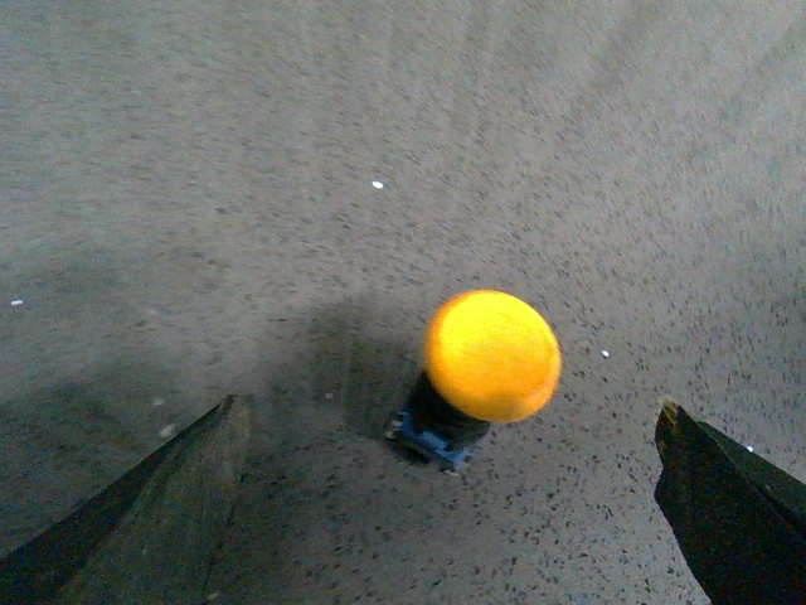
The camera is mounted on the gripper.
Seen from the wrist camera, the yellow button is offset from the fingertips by 1.5 cm to the right.
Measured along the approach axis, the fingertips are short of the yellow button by 2.7 cm.
